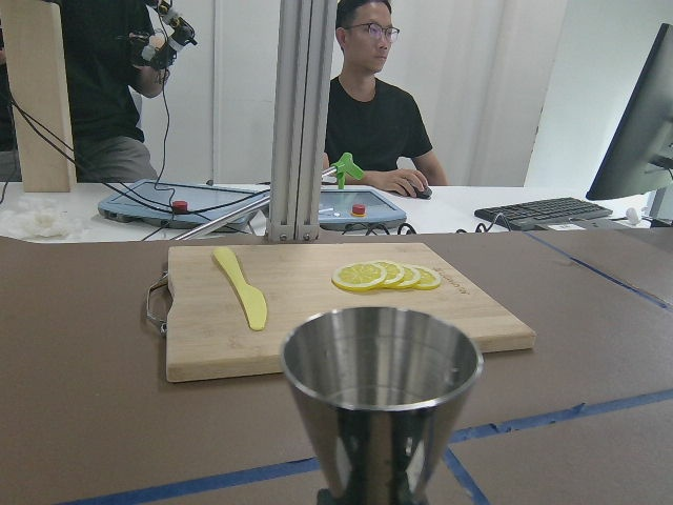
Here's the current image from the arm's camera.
### What's the depth to pixel <413, 382>?
approx. 150 mm

### What's the depth to pixel <202, 329>?
approx. 405 mm

### What's the depth to pixel <239, 436>?
approx. 324 mm

### What's the depth to pixel <216, 436>?
approx. 322 mm

### What's the depth to pixel <649, 177>?
approx. 1049 mm

### What's the depth to pixel <9, 241>?
approx. 575 mm

